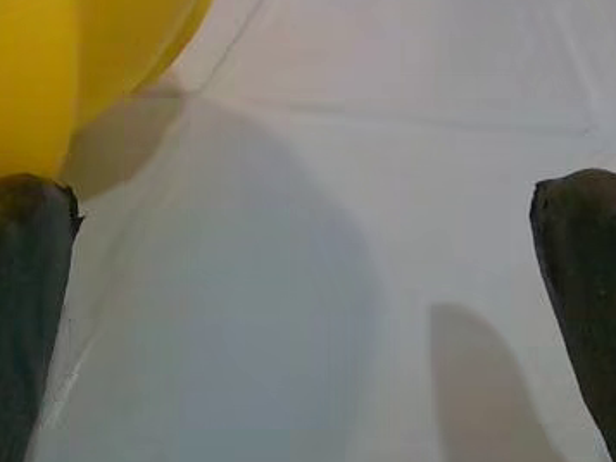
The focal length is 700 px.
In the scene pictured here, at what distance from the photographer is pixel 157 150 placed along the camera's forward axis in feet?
0.543

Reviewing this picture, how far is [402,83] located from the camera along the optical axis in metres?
0.207

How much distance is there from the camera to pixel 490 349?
0.422ft

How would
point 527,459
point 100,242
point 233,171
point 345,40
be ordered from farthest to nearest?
point 345,40 > point 233,171 > point 100,242 > point 527,459

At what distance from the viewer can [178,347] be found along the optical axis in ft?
0.396

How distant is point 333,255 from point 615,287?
0.229ft

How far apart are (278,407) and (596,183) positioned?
59mm

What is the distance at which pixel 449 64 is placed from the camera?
0.221 meters

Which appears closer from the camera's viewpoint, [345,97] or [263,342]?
[263,342]

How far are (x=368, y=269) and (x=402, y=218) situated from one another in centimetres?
2.0

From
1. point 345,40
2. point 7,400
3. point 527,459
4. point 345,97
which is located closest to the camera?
point 7,400

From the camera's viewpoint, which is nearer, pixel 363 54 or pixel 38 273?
pixel 38 273

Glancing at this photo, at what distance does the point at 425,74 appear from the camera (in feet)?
0.699

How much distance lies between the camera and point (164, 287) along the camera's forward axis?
13.1 cm

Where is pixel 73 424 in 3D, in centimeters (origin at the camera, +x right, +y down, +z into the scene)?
(-3.5, 2.9, 10.6)

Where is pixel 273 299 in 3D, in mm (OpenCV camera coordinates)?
(-7, 12, 132)

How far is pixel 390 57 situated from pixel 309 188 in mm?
79

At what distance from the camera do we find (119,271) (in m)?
0.133

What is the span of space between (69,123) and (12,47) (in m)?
0.015

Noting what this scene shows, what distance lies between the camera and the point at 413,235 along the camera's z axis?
0.152 meters

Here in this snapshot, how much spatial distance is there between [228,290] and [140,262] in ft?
0.060

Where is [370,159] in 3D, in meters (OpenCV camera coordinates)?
(0.015, -0.018, 0.174)

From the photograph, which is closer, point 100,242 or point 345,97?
point 100,242
